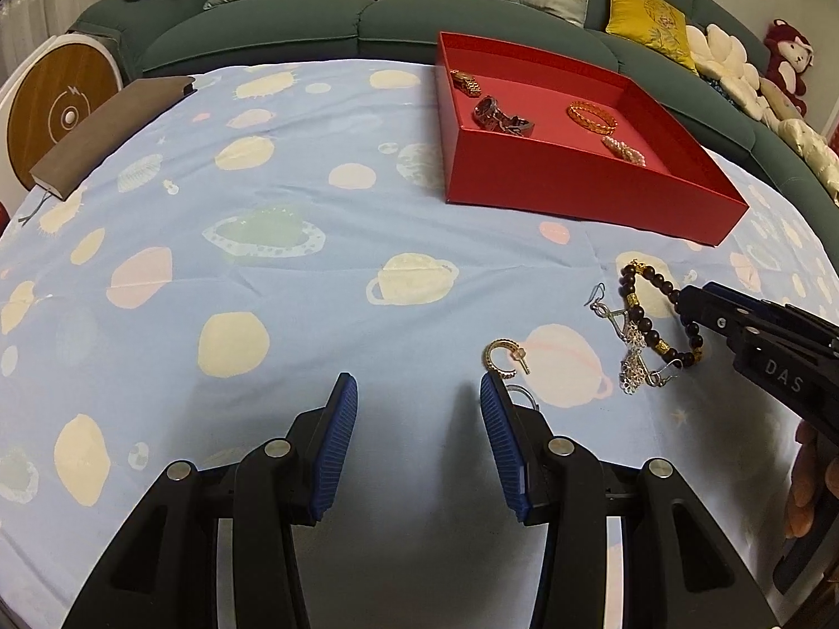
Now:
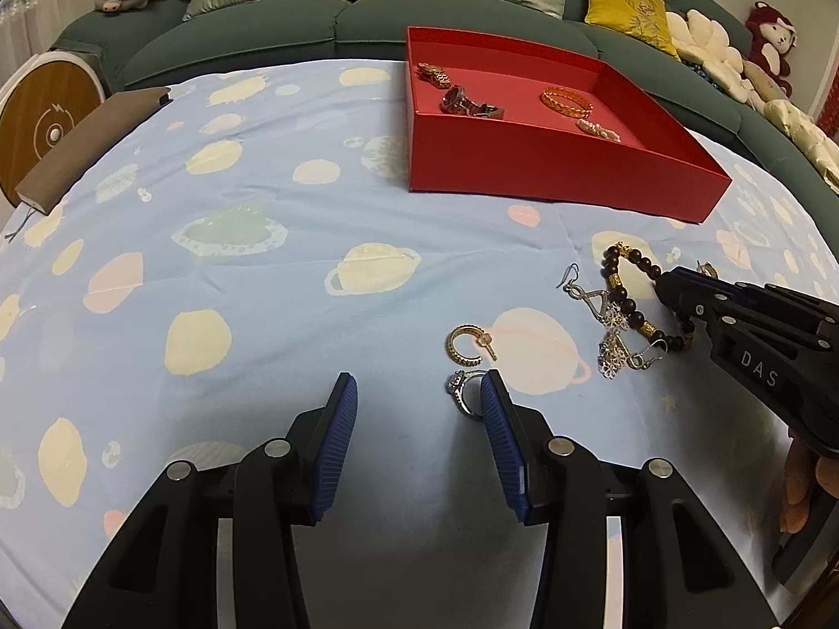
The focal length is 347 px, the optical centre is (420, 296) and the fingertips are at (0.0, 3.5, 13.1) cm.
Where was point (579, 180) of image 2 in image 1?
[605, 200]
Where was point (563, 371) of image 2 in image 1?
[588, 386]
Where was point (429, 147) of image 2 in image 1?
[466, 160]
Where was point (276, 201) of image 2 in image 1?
[313, 203]
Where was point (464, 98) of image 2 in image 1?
[497, 110]
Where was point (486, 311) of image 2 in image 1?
[520, 326]
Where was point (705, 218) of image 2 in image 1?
[721, 241]
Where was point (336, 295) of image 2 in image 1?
[377, 304]
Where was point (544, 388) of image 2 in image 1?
[570, 401]
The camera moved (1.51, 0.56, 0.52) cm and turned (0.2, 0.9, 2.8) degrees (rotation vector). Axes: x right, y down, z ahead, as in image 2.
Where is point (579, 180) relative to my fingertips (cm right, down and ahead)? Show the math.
Same point in image 1: (605, 200)
Lens distortion: too large to triangulate
Estimated depth ≈ 18.2 cm
Right of the camera ≈ 9.4 cm
Down from the camera ≈ -6.9 cm
Offset = (right, down, depth) - fingertips = (9.4, -6.9, 18.2) - (0.0, 3.5, 13.1) = (9.4, -10.4, 5.1) cm
Would closing now pinch that exact spot? no
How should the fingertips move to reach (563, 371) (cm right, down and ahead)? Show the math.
Same point in image 1: (588, 386)
Lens distortion: too large to triangulate
Estimated depth ≈ 13.6 cm
Right of the camera ≈ 6.1 cm
Down from the camera ≈ 3.2 cm
Offset = (right, down, depth) - fingertips = (6.1, 3.2, 13.6) - (0.0, 3.5, 13.1) = (6.1, -0.3, 0.5) cm
Would closing now pinch that exact spot? no
